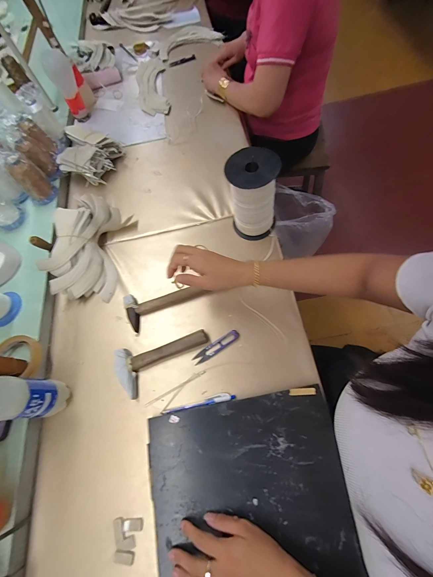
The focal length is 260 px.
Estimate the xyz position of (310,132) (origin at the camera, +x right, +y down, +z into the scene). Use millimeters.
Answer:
(302, -504, 825)

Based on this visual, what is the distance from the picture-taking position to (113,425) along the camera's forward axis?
0.472 metres

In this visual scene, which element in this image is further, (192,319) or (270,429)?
(192,319)

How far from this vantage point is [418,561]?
19.9cm

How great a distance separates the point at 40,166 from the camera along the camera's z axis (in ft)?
2.207

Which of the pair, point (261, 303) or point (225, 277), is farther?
point (261, 303)

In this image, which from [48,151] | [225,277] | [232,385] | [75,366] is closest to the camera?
[225,277]

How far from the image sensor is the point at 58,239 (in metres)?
0.578

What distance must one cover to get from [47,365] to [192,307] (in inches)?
12.74

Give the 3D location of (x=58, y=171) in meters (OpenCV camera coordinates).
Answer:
(-0.435, -0.322, 0.704)

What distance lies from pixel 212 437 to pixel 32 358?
38.9 cm

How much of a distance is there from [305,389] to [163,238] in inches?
17.45

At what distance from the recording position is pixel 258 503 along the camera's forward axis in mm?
382

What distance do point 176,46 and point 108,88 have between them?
30.6 centimetres

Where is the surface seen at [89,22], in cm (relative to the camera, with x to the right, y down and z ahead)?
(-52.8, -110.8, 106.1)

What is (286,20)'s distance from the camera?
0.528 meters

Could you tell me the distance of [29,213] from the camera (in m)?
0.671

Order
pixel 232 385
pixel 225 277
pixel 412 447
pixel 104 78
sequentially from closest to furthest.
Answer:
pixel 412 447, pixel 225 277, pixel 232 385, pixel 104 78

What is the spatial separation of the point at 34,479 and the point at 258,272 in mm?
539

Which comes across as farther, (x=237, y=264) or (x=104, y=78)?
(x=104, y=78)

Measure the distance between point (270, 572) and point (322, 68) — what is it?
1028 millimetres

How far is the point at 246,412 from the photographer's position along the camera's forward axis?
43.0 cm

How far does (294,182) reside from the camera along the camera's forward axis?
1.326 m
